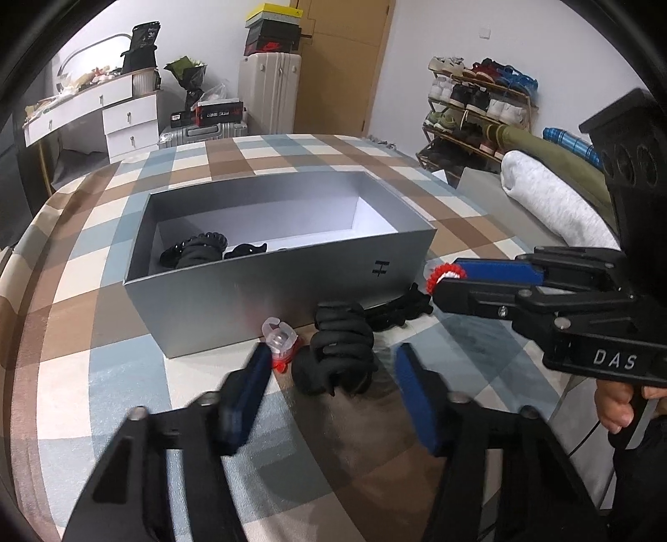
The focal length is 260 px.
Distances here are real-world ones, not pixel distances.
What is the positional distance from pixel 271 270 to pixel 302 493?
0.110 m

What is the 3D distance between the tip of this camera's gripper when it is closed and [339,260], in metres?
0.048

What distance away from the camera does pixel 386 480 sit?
0.331 feet

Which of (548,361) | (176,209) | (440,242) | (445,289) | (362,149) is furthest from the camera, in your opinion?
(362,149)

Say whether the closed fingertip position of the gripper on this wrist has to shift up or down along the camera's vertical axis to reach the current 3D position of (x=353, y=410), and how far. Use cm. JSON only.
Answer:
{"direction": "down", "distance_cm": 3.4}

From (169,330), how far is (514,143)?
0.485 metres

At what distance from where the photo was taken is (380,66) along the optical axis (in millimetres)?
1624

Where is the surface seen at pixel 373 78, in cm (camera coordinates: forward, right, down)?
(170.0, 35.2, -181.3)

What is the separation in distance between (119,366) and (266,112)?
150.9 centimetres

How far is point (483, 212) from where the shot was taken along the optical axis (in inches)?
14.84

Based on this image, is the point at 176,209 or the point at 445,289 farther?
the point at 176,209

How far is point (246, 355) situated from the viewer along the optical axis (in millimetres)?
141

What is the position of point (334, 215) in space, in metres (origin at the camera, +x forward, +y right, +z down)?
(0.230, 0.001, -0.064)

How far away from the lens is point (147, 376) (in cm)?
11.6

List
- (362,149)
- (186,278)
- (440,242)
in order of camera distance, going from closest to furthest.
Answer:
(186,278), (440,242), (362,149)

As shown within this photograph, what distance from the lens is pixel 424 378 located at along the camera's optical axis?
0.085m

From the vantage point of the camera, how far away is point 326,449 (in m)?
0.110

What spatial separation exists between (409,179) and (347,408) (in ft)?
1.301

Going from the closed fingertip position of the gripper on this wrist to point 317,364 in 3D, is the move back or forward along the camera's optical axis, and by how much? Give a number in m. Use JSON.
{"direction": "back", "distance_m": 0.019}

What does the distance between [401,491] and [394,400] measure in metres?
0.055

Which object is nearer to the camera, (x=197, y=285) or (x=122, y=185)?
(x=197, y=285)

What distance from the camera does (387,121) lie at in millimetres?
1856

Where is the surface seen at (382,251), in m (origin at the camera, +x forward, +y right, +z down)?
(0.145, 0.028, -0.019)

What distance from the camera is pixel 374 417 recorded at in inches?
4.99

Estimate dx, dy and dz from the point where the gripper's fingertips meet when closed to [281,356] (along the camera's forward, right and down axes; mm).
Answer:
(6, -29, 5)

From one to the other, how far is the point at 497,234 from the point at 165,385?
424 mm
